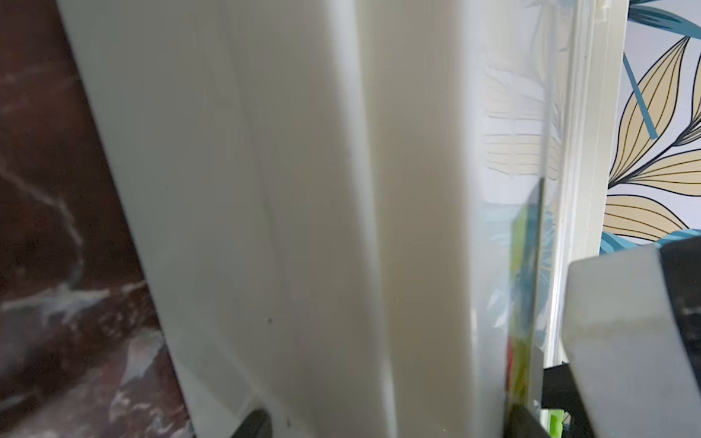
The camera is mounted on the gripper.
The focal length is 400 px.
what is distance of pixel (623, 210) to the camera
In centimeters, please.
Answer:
Pixel (623, 210) appears at a camera distance of 61.5cm.
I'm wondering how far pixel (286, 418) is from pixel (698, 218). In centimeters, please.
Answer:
The distance from pixel (698, 218) to pixel (286, 418) is 71.5cm.
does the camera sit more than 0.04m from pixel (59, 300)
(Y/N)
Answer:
Y
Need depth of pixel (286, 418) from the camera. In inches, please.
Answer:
The distance between the lens and pixel (286, 418) is 3.6in.
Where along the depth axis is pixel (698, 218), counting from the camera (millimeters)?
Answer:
From the viewpoint of this photo, pixel (698, 218) is 559mm away.
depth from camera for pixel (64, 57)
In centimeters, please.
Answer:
The camera is separated from pixel (64, 57) by 8.9cm.
